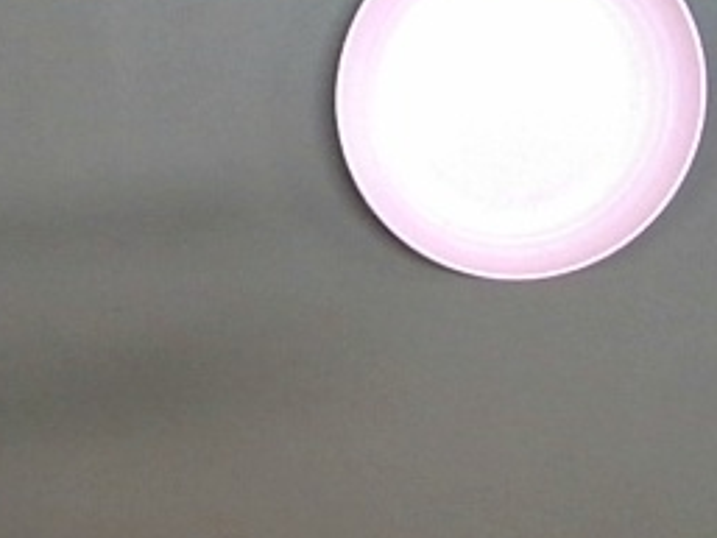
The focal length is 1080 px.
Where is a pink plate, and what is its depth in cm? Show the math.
Pixel: (520, 96)
Edges: (336, 94), (707, 94)
Size in the image = 707 - 336 = 371 px
True size ≈ 20.0 cm
Depth = focal length * true size / size in the image = 1080 * 20.0 / 371 = 58.2 cm
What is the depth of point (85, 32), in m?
0.600
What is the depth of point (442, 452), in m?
0.634
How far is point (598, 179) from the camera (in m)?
0.595
